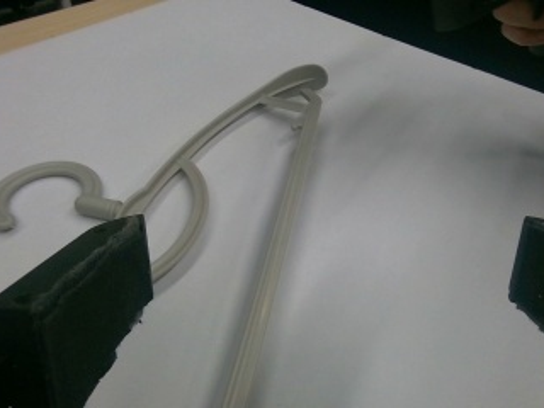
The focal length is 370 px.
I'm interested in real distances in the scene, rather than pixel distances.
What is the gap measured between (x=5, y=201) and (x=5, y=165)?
3.9 centimetres

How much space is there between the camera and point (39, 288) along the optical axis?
0.06m

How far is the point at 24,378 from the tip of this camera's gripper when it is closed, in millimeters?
79

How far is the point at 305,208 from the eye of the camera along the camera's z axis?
275mm

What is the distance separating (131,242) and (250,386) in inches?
5.39

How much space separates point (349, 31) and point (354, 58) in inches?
3.11

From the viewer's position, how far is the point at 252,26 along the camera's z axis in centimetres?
47.4

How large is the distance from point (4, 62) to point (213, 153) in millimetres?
231

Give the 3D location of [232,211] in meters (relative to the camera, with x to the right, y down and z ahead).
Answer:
(-0.028, 0.005, 0.266)

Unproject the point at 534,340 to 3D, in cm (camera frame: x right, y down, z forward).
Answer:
(16.4, 8.6, 21.7)

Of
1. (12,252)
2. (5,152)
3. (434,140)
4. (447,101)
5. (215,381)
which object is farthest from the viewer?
(447,101)

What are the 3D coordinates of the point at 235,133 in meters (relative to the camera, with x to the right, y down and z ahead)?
(-0.031, -0.061, 0.325)

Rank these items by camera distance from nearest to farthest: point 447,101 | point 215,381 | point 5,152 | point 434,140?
point 215,381, point 5,152, point 434,140, point 447,101

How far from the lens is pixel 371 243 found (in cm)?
25.8

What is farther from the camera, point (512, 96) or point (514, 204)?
point (512, 96)

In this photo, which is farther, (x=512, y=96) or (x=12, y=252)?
(x=512, y=96)

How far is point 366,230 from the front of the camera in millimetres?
265

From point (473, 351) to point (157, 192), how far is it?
231 mm

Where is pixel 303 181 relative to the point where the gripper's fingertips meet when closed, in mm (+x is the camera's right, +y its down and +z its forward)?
(8, -26, 181)

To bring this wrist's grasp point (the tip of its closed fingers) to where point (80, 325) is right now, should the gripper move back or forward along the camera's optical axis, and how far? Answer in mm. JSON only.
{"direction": "back", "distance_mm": 46}

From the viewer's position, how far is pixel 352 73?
1.375 feet

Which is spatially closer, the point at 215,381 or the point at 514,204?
the point at 215,381

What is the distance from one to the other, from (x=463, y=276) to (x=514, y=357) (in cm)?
5.7

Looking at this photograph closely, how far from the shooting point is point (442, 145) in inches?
13.53

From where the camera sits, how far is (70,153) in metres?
0.29

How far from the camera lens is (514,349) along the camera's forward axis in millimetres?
213

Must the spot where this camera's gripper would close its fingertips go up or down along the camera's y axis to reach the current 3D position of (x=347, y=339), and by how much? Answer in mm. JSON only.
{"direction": "down", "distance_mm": 70}
